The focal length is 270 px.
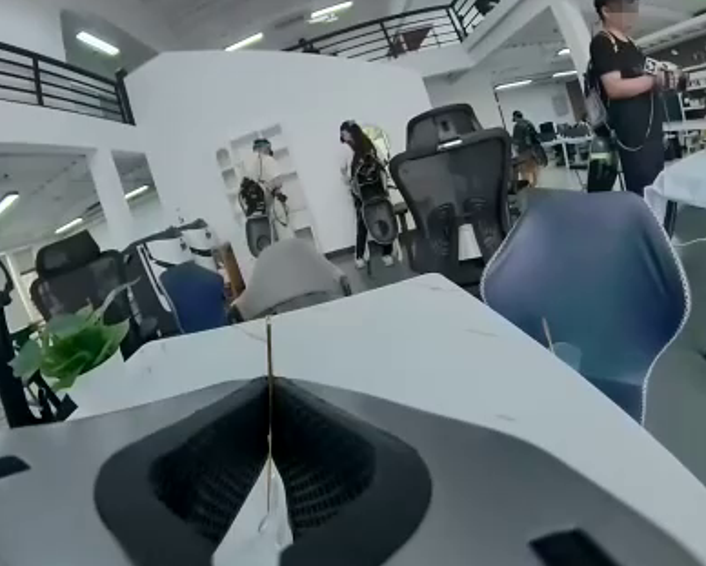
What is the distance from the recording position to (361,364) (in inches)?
14.25

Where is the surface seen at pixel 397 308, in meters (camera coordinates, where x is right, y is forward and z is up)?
(0.076, 0.483, -0.043)

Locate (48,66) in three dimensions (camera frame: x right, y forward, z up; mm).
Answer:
(-3407, 1289, 2553)

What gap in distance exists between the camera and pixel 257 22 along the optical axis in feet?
15.211

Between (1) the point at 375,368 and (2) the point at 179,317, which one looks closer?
(1) the point at 375,368

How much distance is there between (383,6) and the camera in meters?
5.119

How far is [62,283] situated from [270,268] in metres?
1.042

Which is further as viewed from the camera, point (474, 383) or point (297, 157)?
point (297, 157)

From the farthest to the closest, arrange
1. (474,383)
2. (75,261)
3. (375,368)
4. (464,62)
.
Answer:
(464,62) → (75,261) → (375,368) → (474,383)

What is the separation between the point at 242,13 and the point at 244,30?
22.77 inches

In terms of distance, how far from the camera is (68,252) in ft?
2.796

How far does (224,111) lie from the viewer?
8.905 feet

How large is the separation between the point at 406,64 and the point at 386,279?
3798 millimetres

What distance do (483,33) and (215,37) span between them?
5.883 metres

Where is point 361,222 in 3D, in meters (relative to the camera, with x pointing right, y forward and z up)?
(0.094, 2.743, 0.596)

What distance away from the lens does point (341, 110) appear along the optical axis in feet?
9.551

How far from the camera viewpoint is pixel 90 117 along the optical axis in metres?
1.847

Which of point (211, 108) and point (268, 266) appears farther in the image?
point (211, 108)

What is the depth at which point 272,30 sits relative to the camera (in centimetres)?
512.5

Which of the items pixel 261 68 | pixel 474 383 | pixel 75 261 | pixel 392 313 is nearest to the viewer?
pixel 474 383

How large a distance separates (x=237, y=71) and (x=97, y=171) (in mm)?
2170

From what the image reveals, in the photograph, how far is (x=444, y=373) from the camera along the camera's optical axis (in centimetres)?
31.0

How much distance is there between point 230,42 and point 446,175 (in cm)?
753.9
